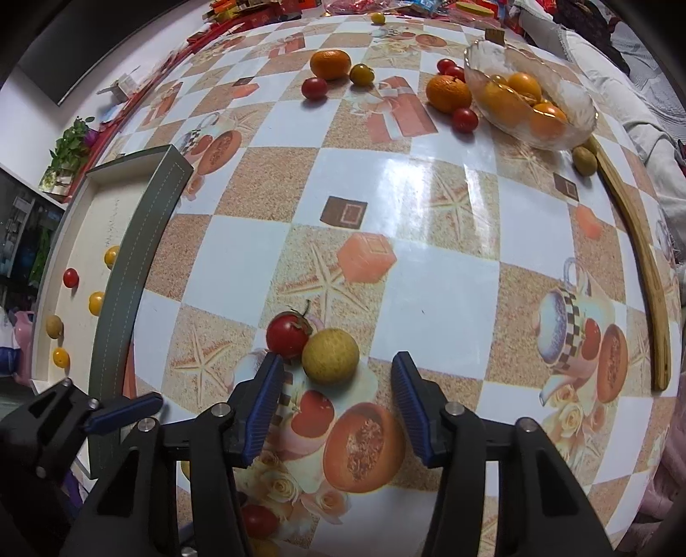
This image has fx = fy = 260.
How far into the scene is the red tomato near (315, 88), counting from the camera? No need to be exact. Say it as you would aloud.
seventeen centimetres
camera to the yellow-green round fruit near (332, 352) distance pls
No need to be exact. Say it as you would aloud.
eleven centimetres
